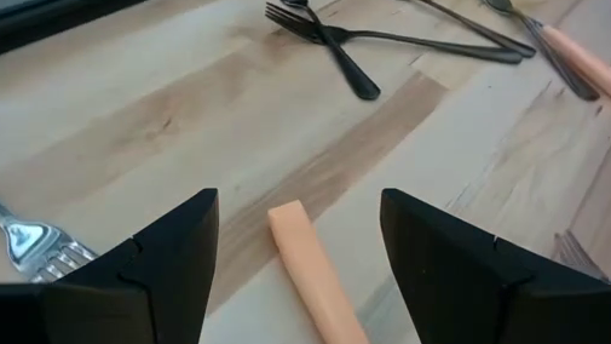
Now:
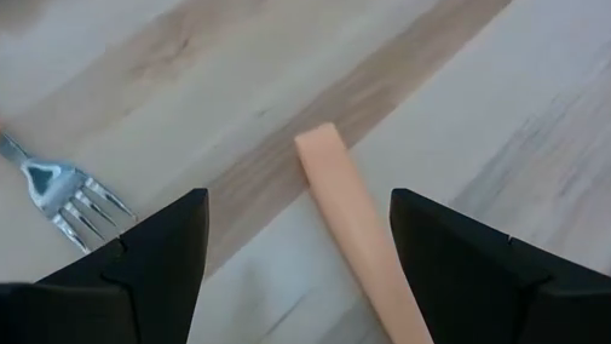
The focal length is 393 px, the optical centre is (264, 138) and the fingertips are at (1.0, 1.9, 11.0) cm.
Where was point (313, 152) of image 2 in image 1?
[284, 221]
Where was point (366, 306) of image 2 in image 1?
out of view
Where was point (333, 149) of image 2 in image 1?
[300, 220]
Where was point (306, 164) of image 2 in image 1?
[277, 232]
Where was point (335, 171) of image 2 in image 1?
[302, 238]
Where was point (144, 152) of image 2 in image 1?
[127, 219]
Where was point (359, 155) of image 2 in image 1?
[320, 228]
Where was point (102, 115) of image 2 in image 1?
[85, 182]
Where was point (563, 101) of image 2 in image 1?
[470, 191]
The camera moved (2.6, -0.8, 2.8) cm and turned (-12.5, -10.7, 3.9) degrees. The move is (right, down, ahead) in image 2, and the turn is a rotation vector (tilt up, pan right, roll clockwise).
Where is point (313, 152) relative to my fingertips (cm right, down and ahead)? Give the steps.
Match in image 1: (284, 221)
Lens distortion: small
Corrected for the turn = (284, 221) rotated by (12.5, 10.7, -3.9) degrees = (361, 131)
Disparity in x = 361 - 313 = 48 px
Pixels from centre = 361 - 264 = 97 px
Depth = (focal length * move right - pixels from centre * move ahead) / disparity = (393 * 2.6 - 97 * 2.8) / 48 = (1021.8 - 271.6) / 48 = 750.2 / 48 = 15.6 cm
Right of the camera = (x - centre x) * depth / focal length = (313 - 264) * 15.6 / 393 = 1.9 cm
Down from the camera = (y - centre y) * depth / focal length = (152 - 138) * 15.6 / 393 = 0.6 cm
From the fingertips = (right, down, depth) - fingertips = (1.9, 0.6, 15.6) - (1.0, 1.9, 11.0) = (0.9, -1.3, 4.6) cm
Would the fingertips close on that exact spot? no
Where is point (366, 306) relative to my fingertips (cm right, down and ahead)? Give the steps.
Match in image 1: out of view, so can't triangulate
Depth by eye ≈ 14.0 cm
Right of the camera = (x - centre x) * depth / focal length = (366 - 264) * 14.0 / 393 = 3.6 cm
Down from the camera = (y - centre y) * depth / focal length = (306 - 138) * 14.0 / 393 = 6.0 cm
From the fingertips = (right, down, depth) - fingertips = (3.6, 6.0, 14.0) - (1.0, 1.9, 11.0) = (2.6, 4.1, 3.0) cm
Would the fingertips close on that exact spot? no
